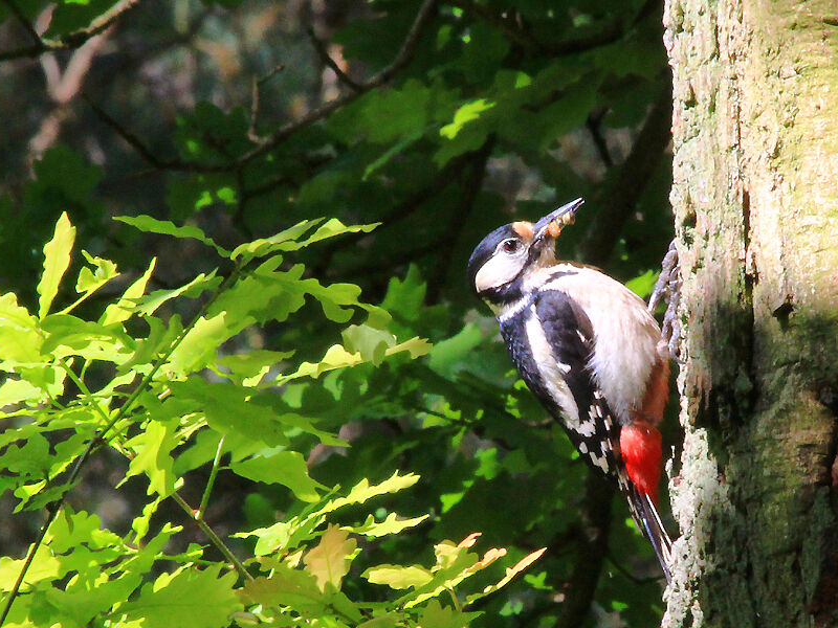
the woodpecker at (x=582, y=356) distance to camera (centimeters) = 82
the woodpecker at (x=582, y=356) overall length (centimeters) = 21
